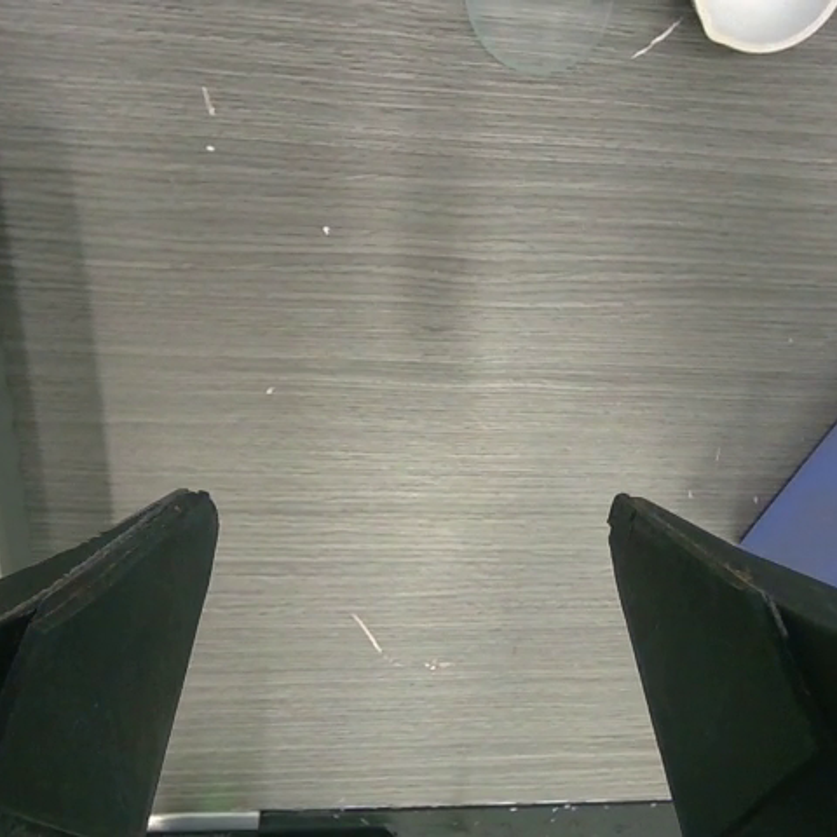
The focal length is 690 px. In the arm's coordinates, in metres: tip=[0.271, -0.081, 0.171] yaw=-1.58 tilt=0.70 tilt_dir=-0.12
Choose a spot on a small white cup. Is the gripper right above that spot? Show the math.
Small white cup: at (761, 27)
Going straight down, the gripper lands at: (379, 398)
Offset right in the image ≈ 0.152 m
Offset up in the image ≈ 0.152 m
Image right, in the arm's axes = (cos(yaw), sin(yaw)) = (cos(-1.58), sin(-1.58)) = (-0.009, -1.000)
Image up, in the arm's axes = (-sin(yaw), cos(yaw)) = (1.000, -0.009)
Move = offset right × image right + offset up × image up = 0.152 × (-0.009, -1.000) + 0.152 × (1.000, -0.009) = (0.151, -0.153) m
New position = tip + move = (0.271, -0.081) + (0.151, -0.153) = (0.422, -0.234) m
Distance to move = √(0.151² + (-0.153)²) = 0.215 m
Lined up (within 0.02 m)? 0.215 ≥ 0.02, so no
